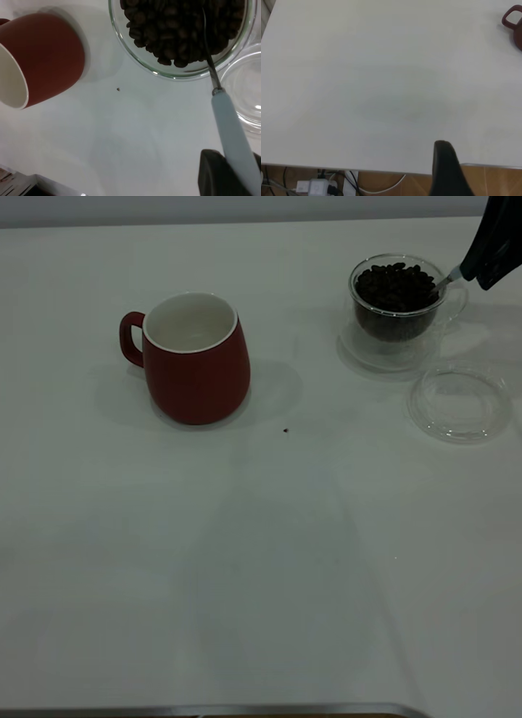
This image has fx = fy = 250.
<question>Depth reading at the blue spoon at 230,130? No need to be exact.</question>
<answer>11 centimeters</answer>
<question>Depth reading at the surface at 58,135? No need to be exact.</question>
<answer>42 centimeters</answer>
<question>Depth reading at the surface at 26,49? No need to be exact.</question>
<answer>23 centimeters</answer>
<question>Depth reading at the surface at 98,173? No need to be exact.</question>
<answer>41 centimeters</answer>
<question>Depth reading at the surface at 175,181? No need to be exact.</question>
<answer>33 centimeters</answer>
